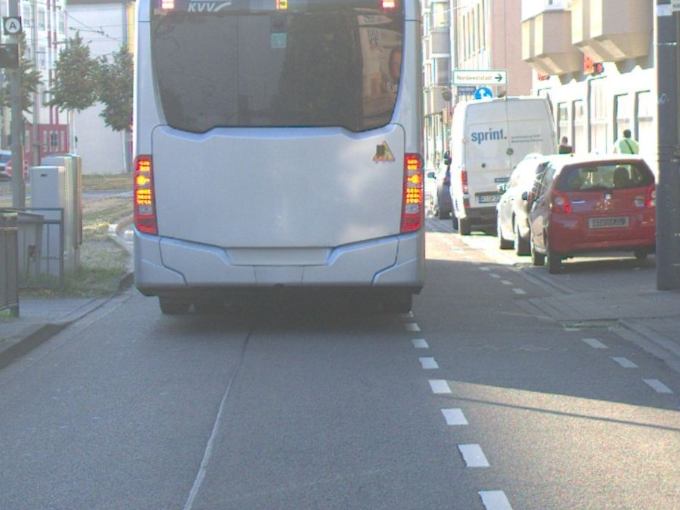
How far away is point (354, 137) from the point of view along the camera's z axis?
21516mm

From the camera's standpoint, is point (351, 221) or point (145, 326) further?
point (145, 326)

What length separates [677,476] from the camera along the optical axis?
12.3 metres

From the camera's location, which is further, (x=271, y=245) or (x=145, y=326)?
(x=145, y=326)

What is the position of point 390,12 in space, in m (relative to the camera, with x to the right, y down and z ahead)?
(0.42, -2.04, 21.52)

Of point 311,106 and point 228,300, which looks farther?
point 228,300

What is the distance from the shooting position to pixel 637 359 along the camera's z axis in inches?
773

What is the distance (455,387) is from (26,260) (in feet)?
23.0

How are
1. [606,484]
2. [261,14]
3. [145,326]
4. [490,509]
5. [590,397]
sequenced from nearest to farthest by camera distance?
[490,509] < [606,484] < [590,397] < [261,14] < [145,326]

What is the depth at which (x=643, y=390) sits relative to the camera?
1704cm

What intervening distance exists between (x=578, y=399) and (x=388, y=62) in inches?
231

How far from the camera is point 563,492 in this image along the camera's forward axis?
11.8 m

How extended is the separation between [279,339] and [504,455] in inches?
317

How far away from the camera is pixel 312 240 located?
850 inches

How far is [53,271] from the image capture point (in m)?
27.9

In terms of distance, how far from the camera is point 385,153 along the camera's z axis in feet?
70.8

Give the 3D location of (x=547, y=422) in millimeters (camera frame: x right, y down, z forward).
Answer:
(1217, 976, 14988)

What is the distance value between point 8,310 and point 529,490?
10.8 m

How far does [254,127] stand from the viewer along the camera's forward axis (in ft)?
71.7

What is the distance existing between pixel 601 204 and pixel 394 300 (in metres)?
8.44

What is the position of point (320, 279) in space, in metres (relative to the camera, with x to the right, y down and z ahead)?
(-0.16, 0.20, 21.58)

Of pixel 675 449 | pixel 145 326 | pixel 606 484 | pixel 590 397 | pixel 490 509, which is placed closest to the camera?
pixel 490 509

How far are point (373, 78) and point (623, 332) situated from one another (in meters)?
3.21
